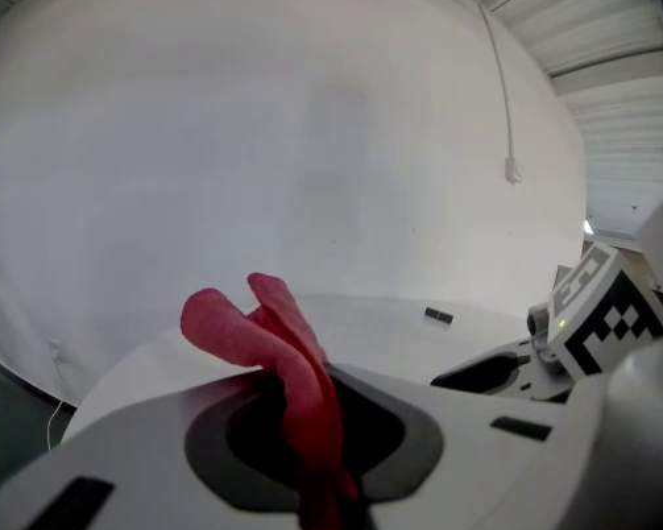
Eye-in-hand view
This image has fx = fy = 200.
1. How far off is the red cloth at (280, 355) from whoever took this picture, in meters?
Roughly 0.085 meters from the viewpoint.
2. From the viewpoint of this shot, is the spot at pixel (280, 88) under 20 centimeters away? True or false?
False.
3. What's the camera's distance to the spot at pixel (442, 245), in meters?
Its depth is about 0.605 meters.
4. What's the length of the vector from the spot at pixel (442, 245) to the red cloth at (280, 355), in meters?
Roughly 0.650 meters.
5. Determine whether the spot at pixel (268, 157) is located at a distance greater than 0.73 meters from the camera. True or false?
False.
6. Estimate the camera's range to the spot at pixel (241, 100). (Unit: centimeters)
Around 35.2 centimeters.
